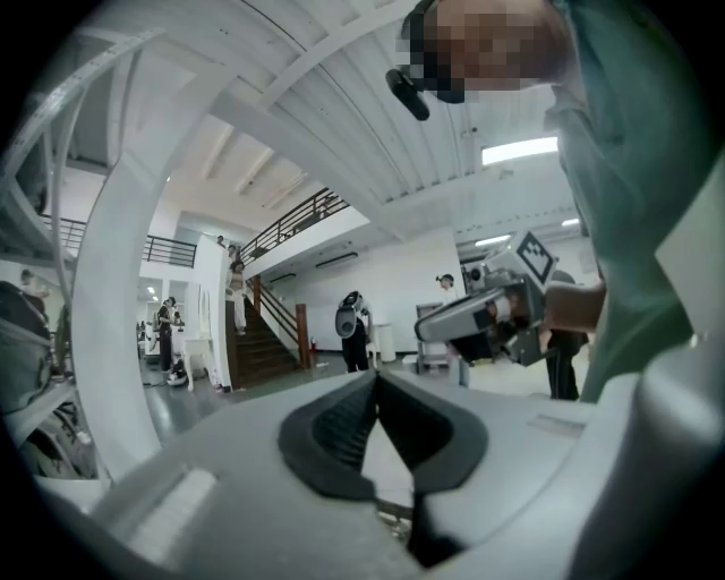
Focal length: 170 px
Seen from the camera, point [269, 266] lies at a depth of 396.0 centimetres.
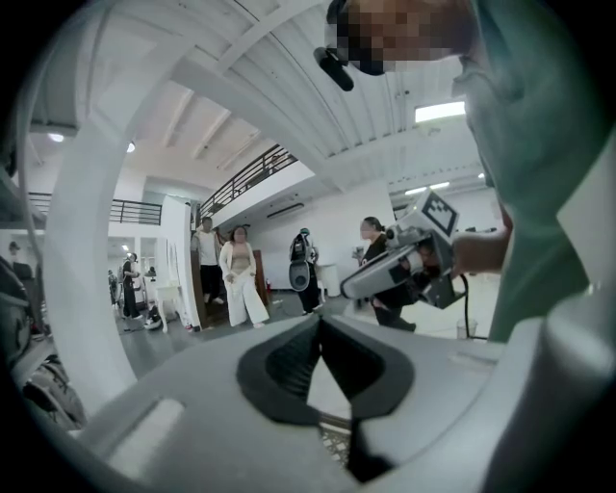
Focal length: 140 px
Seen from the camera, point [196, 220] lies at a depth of 516.3 centimetres.
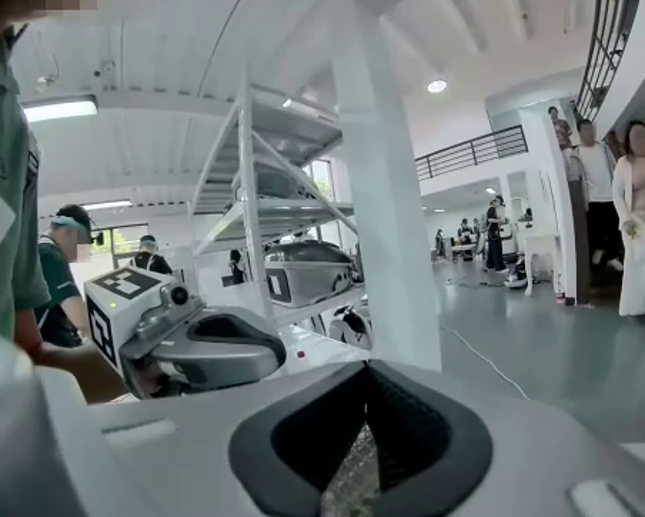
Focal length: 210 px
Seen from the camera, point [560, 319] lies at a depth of 118.2 centimetres.
